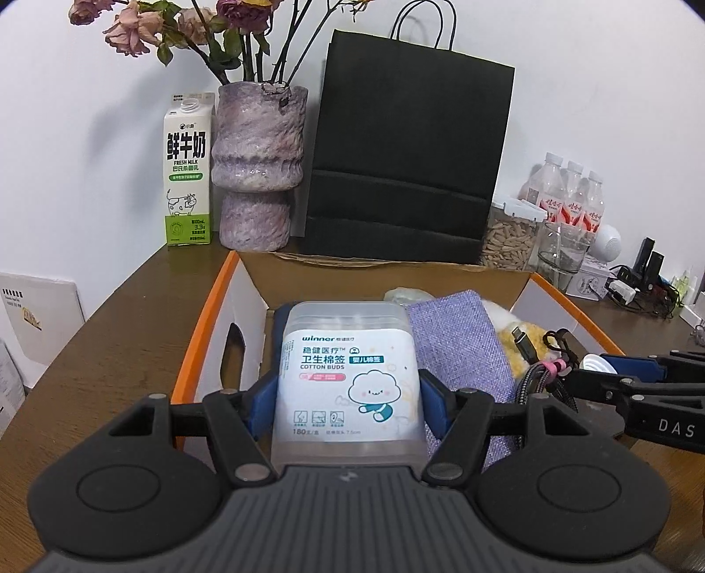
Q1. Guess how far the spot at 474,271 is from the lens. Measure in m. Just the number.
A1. 0.332

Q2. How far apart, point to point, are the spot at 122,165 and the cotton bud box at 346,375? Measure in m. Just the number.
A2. 0.621

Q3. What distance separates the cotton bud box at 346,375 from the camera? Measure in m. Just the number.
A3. 0.129

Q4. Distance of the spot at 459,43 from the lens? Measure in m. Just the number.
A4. 0.404

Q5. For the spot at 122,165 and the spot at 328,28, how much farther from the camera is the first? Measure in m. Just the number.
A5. 0.088

